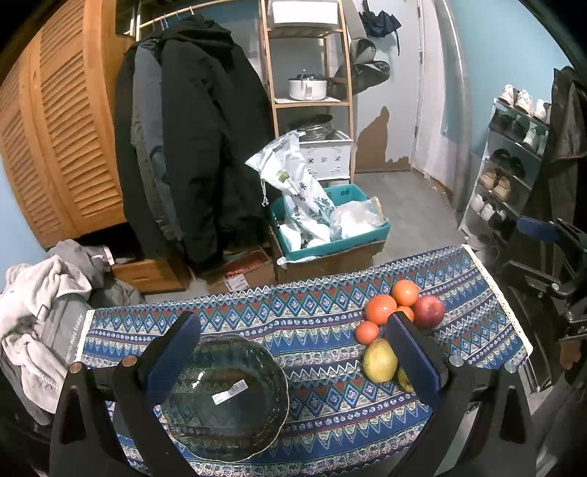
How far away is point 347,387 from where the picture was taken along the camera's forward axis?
1.104 ft

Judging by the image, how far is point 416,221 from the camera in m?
1.253

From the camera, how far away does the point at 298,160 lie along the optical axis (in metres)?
0.683

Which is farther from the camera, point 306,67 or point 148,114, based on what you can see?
point 306,67

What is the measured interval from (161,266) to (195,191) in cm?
46.7

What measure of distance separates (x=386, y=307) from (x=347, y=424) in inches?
9.21

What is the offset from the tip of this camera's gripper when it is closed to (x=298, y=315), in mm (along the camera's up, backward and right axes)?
(-104, -312, 14)

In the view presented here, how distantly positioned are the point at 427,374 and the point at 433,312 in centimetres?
40.4

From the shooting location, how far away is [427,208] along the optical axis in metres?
1.347

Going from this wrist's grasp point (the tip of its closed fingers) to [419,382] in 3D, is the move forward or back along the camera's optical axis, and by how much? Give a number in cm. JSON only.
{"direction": "back", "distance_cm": 6.3}

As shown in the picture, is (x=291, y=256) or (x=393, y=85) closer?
(x=291, y=256)

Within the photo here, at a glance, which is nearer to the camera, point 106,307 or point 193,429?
point 193,429

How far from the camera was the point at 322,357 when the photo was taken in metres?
0.380

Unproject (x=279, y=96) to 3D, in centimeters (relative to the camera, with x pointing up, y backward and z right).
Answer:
(65.0, -81.5, -5.5)

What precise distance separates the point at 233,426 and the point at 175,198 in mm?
543

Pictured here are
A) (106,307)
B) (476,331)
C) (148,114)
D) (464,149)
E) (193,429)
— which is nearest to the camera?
(193,429)

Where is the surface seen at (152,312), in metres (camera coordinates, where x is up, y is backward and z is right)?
(-0.156, -0.450, -0.336)

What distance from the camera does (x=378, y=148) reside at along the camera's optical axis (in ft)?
5.318

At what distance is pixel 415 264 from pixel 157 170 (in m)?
0.717

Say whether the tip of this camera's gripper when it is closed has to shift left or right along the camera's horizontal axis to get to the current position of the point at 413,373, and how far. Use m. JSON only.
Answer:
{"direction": "right", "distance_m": 0.051}

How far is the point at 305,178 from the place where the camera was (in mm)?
728

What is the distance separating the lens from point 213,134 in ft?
1.662

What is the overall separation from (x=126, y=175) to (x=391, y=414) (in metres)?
0.846

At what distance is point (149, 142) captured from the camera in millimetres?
450

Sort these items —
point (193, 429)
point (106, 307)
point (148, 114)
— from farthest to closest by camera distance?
point (106, 307), point (148, 114), point (193, 429)

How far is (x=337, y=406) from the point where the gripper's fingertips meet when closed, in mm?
297

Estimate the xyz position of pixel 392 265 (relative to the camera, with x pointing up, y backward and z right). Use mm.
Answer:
(-45, -513, 245)
